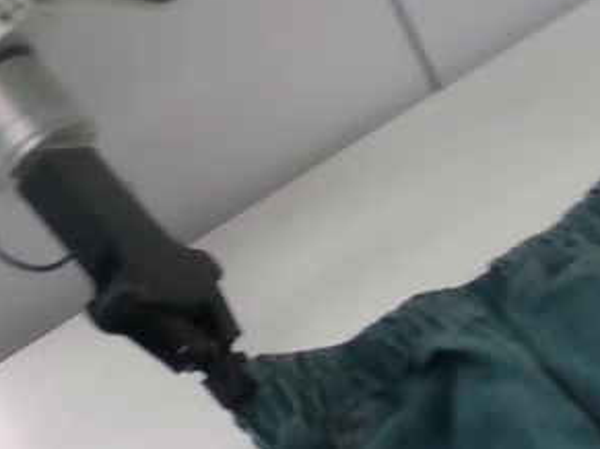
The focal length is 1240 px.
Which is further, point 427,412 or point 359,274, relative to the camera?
point 359,274

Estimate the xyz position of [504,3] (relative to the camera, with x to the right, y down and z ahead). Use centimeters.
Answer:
(14.6, -15.8, 90.1)

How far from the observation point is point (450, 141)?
2.694 feet

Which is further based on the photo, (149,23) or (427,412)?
(149,23)

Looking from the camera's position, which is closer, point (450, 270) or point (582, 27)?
point (450, 270)

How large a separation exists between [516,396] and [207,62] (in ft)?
1.372

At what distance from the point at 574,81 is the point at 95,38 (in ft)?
1.027

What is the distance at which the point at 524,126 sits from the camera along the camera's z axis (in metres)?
0.780

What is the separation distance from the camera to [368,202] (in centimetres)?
80.3

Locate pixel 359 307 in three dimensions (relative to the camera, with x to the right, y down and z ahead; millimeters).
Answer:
(33, 46, 680)

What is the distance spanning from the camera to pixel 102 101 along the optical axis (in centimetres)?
85.4

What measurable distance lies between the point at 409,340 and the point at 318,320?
0.358ft

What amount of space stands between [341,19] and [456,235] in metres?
0.239

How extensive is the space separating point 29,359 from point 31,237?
87mm

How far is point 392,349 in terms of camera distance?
0.594 m

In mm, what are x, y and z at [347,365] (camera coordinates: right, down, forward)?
(23, 68, 599)

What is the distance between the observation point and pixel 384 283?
693 mm

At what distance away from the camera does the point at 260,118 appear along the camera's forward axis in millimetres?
888

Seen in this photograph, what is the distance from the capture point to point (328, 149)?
91.0 centimetres

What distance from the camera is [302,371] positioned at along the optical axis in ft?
1.963

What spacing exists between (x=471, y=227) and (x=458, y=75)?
0.244m
